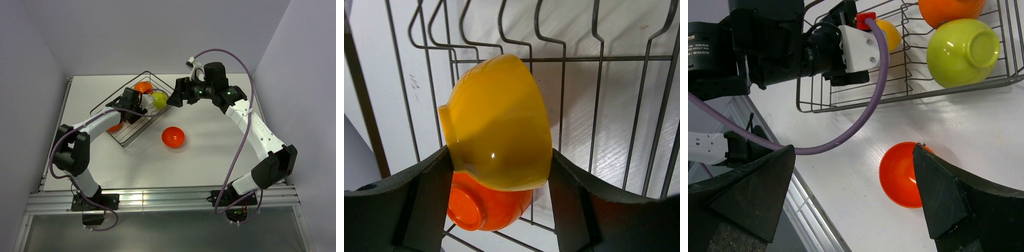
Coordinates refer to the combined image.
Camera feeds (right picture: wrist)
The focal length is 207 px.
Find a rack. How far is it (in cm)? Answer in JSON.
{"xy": [898, 97], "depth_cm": 42.0}
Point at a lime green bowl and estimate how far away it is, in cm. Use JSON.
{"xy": [961, 52], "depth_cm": 29.0}
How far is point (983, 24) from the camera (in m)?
0.295
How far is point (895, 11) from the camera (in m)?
0.479
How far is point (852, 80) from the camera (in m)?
0.322
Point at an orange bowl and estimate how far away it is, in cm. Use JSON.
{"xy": [950, 7], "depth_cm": 32.7}
